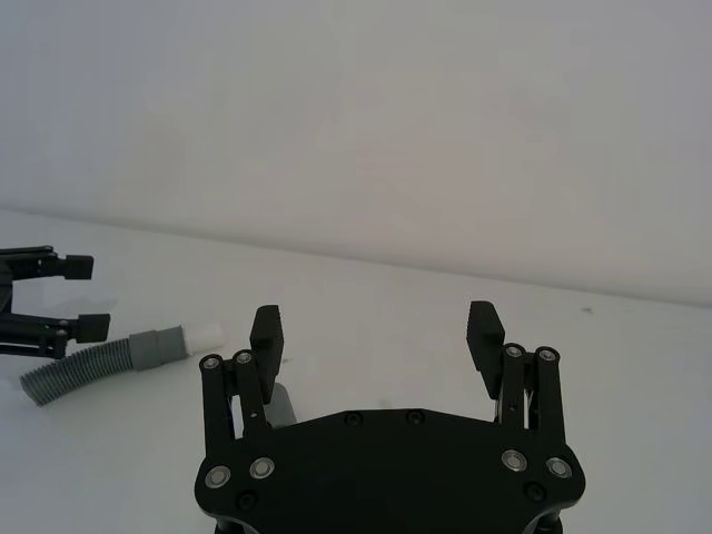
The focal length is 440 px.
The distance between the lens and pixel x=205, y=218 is 50.4 cm.
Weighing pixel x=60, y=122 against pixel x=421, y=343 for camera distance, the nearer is pixel x=421, y=343.
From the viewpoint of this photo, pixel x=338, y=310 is 38.7 cm away.
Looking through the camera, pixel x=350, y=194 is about 45.5 cm away.
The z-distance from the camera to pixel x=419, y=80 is 38.5 cm.
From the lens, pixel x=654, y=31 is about 33.9 cm away.
